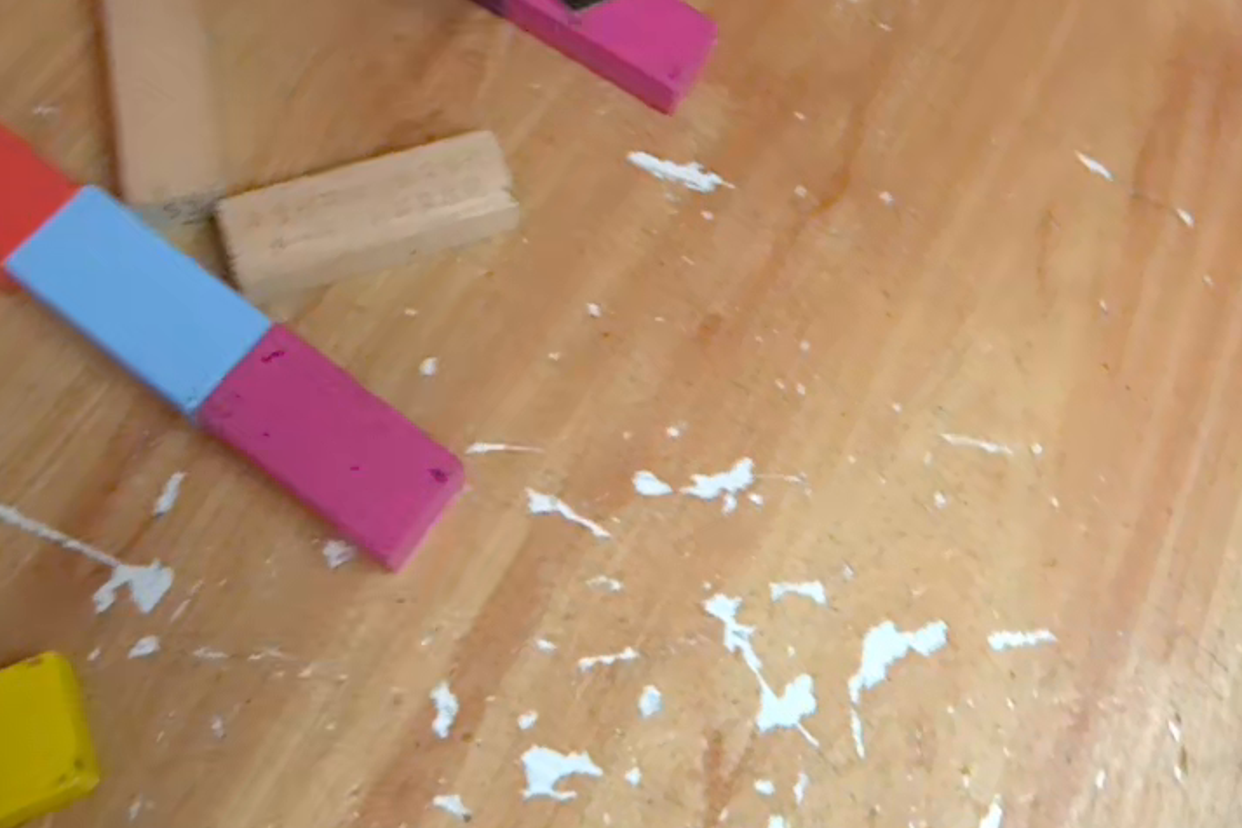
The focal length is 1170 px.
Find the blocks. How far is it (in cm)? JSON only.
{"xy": [138, 316], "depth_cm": 29.1}
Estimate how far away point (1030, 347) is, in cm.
35.5
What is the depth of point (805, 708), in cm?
29.9
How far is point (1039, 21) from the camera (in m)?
0.41
